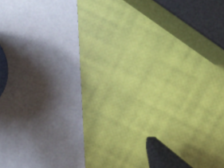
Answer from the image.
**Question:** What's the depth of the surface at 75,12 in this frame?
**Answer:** About 18.0 cm.

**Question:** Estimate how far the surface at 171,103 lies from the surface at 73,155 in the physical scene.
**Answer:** About 7.8 cm.

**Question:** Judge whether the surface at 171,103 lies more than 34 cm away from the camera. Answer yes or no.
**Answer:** No.

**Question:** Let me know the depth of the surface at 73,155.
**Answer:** About 18.7 cm.

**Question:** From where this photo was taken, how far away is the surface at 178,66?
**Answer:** About 17.7 cm.

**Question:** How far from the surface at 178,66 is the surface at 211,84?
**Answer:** About 2.4 cm.

